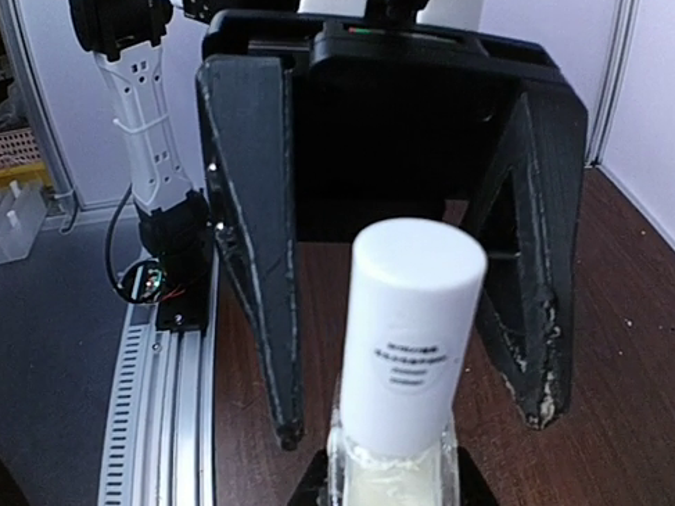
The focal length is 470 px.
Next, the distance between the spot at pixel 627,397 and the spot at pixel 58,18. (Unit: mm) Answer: 920
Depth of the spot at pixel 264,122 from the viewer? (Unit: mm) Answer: 90
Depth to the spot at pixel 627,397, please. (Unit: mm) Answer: 454
